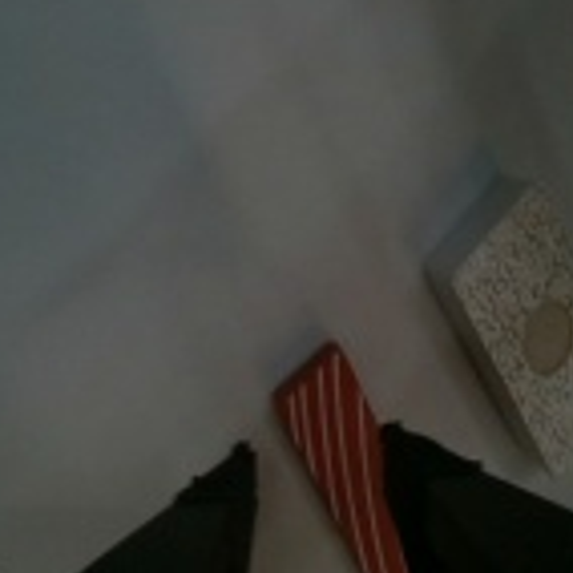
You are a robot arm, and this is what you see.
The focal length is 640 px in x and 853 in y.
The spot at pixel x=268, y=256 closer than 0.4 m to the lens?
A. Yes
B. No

A

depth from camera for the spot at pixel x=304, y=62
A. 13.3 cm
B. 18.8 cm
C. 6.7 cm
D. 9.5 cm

B

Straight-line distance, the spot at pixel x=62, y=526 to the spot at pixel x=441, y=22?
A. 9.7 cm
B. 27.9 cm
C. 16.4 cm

C

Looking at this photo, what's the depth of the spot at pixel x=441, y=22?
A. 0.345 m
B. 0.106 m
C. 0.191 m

C

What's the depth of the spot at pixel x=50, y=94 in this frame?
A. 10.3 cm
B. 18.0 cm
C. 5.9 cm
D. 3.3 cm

B

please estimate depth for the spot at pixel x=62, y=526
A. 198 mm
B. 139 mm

A

